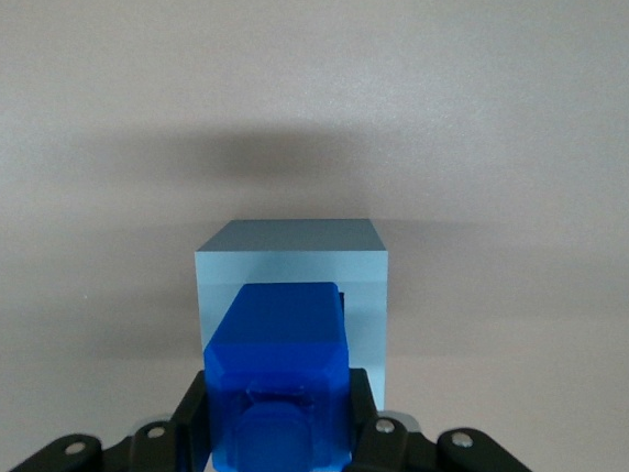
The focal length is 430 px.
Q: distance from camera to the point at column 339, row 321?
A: About 156 millimeters.
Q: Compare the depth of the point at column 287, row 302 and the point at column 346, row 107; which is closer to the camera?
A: The point at column 287, row 302.
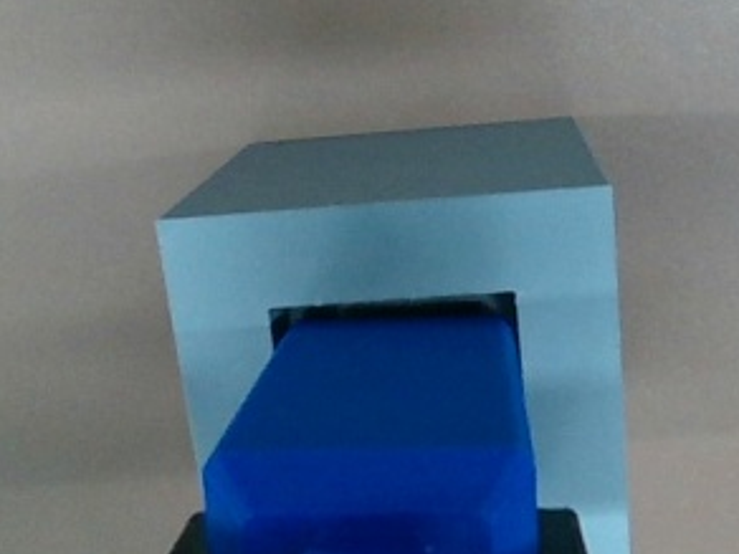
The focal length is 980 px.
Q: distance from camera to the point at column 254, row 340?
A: About 202 millimeters.
